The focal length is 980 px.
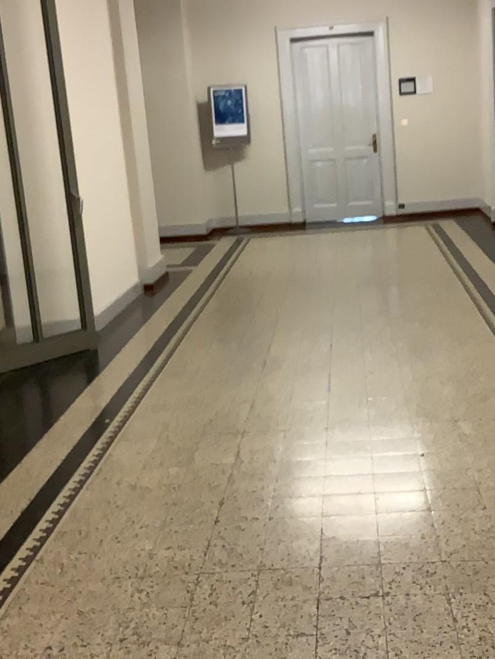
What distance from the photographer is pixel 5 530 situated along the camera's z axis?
151 inches

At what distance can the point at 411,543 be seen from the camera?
3.41 meters

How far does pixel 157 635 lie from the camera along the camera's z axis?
2.97 metres

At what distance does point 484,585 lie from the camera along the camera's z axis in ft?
10.1

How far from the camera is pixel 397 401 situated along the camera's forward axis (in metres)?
4.92

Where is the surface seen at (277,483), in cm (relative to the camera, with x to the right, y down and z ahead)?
(12, 62, 403)

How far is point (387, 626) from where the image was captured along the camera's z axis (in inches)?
114

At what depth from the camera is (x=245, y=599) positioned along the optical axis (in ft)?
10.3

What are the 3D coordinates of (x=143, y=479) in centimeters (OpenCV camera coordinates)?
(-43, 63, 421)

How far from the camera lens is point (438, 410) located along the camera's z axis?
4742 mm

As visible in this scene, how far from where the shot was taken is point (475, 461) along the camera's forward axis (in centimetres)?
408
